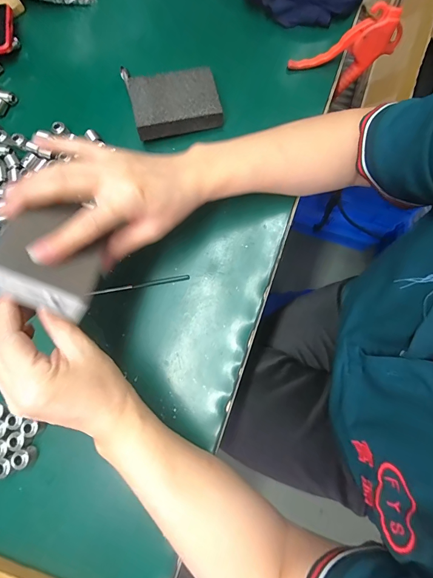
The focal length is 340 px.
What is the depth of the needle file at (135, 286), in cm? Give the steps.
Endpoints: (93, 294), (190, 276)
True size: about 10.3 cm
Apparent size = sqrt((190 - 93)^2 + (294 - 276)^2) = 99 px
Distance from the camera = focal length * true size / apparent size = 340 * 10.3 / 99 = 35.4 cm
